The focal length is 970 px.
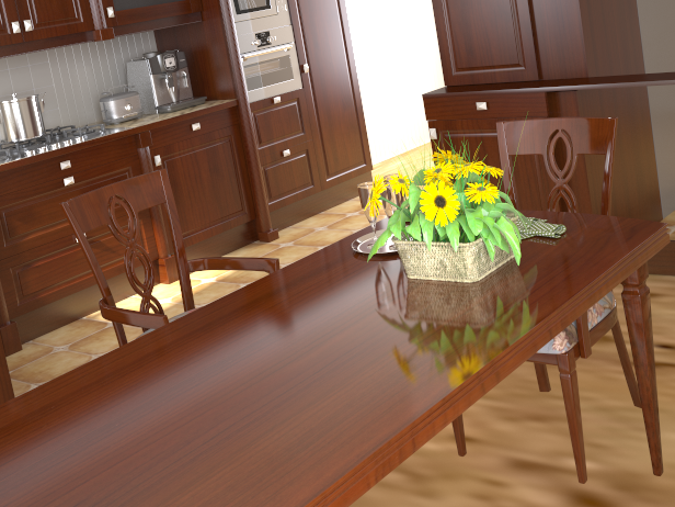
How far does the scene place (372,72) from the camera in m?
7.04

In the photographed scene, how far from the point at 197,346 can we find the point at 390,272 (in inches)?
17.3

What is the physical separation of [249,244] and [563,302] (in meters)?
3.89

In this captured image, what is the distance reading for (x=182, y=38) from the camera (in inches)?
214

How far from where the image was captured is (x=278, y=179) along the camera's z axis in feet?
18.4

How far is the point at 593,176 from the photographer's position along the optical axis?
13.2ft

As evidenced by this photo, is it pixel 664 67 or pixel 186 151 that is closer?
pixel 664 67

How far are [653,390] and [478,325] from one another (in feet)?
2.10

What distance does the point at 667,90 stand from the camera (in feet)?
15.0

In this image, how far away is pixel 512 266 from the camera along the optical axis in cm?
194

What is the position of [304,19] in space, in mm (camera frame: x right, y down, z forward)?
(-203, -1385, 5658)

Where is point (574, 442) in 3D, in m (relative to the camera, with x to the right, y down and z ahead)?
(0.52, 0.41, 2.18)

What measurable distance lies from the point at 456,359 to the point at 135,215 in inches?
51.0

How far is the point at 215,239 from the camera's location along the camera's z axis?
530 centimetres

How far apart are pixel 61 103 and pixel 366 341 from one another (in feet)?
12.8

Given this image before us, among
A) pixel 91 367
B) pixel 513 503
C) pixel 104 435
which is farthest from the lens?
pixel 513 503

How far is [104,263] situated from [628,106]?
257cm

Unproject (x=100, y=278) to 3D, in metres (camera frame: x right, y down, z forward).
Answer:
(-0.59, 0.06, 2.47)

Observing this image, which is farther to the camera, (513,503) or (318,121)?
(318,121)

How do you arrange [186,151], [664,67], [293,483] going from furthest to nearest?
1. [186,151]
2. [664,67]
3. [293,483]

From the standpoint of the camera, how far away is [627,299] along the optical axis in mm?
2053

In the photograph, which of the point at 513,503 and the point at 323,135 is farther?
the point at 323,135

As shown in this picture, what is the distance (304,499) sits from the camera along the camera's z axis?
4.08ft
